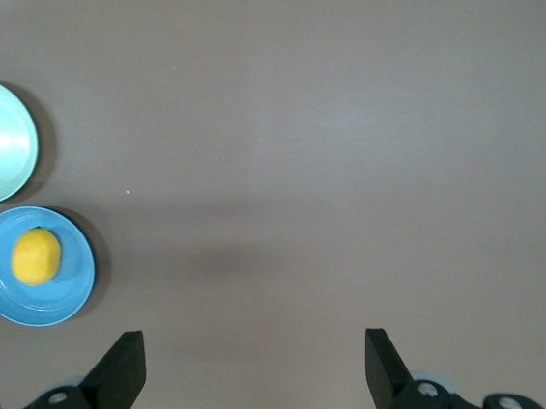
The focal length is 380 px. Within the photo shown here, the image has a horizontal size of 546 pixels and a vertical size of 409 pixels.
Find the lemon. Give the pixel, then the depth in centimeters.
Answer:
(37, 257), 56.6 centimeters

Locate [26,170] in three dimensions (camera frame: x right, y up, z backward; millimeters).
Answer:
(-392, 55, -597)

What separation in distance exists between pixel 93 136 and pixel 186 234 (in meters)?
0.22

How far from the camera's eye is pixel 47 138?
60.6 cm

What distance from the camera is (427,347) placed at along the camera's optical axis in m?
0.61

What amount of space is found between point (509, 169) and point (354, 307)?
1.072 feet

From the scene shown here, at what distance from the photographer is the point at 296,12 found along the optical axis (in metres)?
0.56

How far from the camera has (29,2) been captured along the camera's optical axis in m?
0.58

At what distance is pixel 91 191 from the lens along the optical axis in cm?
61.4

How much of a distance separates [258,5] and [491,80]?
372 mm

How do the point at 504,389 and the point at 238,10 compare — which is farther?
the point at 504,389

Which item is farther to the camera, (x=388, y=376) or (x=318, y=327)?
(x=318, y=327)

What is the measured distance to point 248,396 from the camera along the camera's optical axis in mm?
639

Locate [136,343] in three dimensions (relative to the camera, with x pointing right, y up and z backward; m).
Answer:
(-0.051, -0.053, -0.142)

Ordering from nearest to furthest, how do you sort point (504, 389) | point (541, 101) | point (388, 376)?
point (388, 376) → point (541, 101) → point (504, 389)

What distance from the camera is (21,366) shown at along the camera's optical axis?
65.7cm

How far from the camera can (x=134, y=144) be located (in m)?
0.60

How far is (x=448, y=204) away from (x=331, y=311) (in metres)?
0.25
